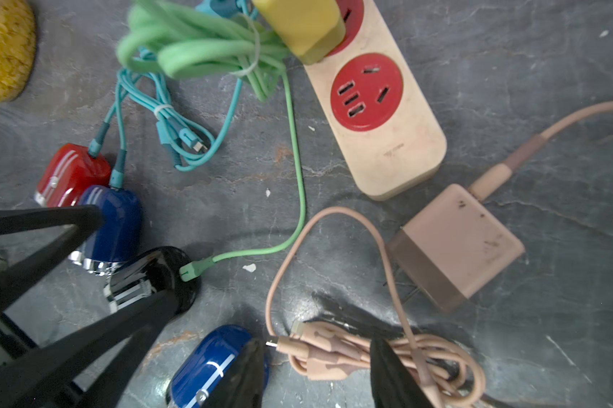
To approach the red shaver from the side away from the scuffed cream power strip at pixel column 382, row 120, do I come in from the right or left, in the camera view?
left
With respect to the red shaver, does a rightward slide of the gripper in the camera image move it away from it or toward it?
away from it
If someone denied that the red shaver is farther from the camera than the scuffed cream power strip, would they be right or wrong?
wrong
